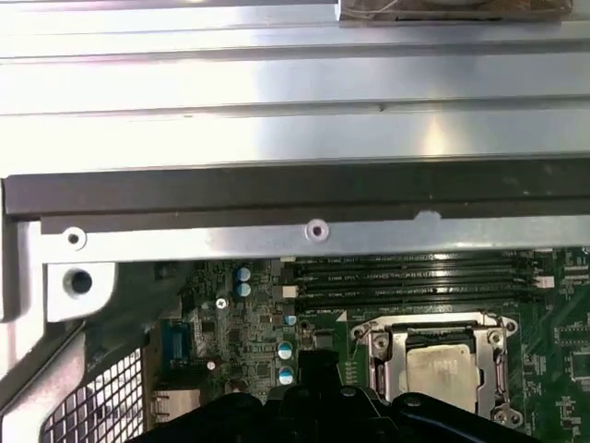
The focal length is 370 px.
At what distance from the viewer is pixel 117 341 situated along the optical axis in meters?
0.130

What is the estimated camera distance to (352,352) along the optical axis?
22.1 cm

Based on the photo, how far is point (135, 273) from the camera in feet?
0.381

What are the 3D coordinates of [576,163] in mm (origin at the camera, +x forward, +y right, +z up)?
(75, 59, 13)

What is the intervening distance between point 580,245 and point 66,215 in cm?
10.7

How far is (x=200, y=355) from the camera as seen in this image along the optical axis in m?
0.219

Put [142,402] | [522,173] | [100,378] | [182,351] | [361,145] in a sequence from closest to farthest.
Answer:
[522,173] < [100,378] < [142,402] < [182,351] < [361,145]

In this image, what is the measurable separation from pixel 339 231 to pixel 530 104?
0.838 ft

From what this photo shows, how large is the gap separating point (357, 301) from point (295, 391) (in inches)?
4.45

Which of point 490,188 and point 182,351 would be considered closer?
point 490,188

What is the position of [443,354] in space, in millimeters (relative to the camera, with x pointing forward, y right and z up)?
(214, 89, -76)

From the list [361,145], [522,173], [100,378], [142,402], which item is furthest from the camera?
[361,145]

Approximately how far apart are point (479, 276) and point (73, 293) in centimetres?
21.6

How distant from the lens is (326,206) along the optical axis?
0.076m

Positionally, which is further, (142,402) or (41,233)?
(142,402)

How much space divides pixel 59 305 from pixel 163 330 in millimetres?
141

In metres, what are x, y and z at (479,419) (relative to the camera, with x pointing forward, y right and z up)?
(0.098, 0.051, -0.052)

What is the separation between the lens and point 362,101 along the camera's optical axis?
0.837ft

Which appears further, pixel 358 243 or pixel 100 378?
pixel 100 378

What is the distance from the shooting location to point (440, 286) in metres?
0.222

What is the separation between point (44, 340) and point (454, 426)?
10.3cm

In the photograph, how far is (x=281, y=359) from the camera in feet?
0.721

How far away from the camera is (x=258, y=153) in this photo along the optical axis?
252 mm
